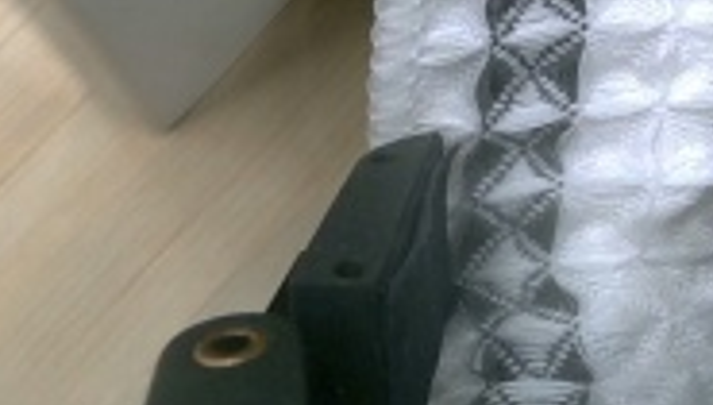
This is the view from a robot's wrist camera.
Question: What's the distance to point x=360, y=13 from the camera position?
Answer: About 13.2 centimeters.

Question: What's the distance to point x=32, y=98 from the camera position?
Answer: About 13.1 centimeters.

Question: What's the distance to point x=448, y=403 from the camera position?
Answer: About 8.2 centimeters.

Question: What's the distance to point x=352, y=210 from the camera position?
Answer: About 8.2 centimeters.

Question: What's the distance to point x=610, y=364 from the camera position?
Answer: About 8.3 centimeters.

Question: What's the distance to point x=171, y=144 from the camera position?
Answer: About 12.6 centimeters.

